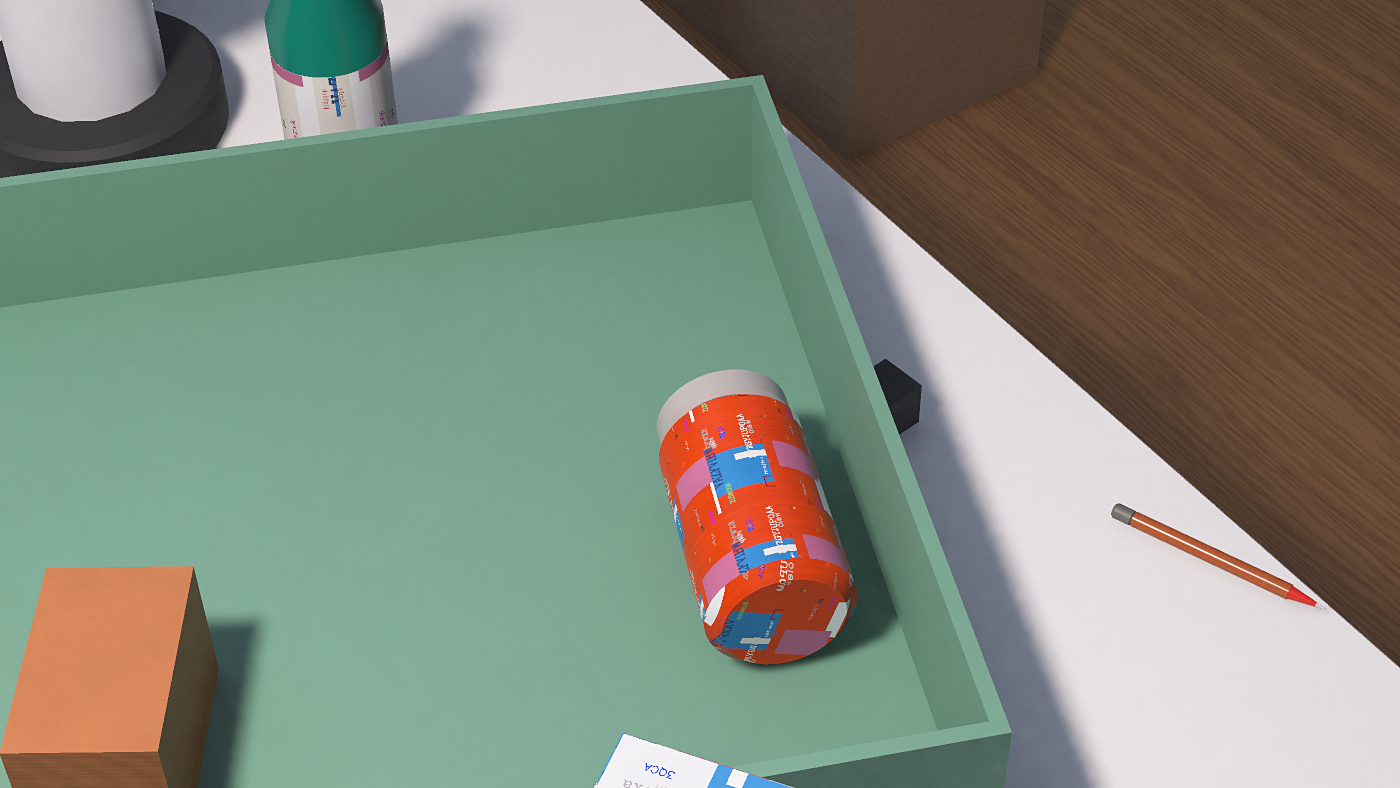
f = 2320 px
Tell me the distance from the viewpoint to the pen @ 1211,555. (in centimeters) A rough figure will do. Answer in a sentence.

From the viewpoint of this photo, the pen @ 1211,555 is 99 centimeters away.

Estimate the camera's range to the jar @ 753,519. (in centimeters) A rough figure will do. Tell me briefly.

The depth at the jar @ 753,519 is 92 centimeters.

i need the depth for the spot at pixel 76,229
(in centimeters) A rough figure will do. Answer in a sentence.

The z-distance from the camera to the spot at pixel 76,229 is 108 centimeters.

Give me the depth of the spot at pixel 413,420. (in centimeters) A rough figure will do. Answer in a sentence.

The distance between the lens and the spot at pixel 413,420 is 105 centimeters.

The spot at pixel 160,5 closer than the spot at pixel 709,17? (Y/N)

Y

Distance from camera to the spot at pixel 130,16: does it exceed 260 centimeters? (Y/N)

N

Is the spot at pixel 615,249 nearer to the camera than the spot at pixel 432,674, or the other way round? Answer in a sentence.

From the camera's viewpoint, the closer of the spot at pixel 432,674 and the spot at pixel 615,249 is the spot at pixel 432,674.

